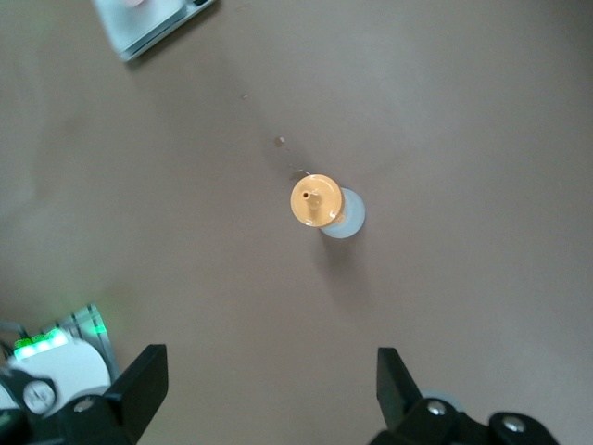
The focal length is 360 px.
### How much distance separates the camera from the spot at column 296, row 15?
About 21.6 inches

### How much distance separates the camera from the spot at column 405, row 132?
About 19.4 inches

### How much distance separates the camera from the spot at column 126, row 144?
About 24.4 inches

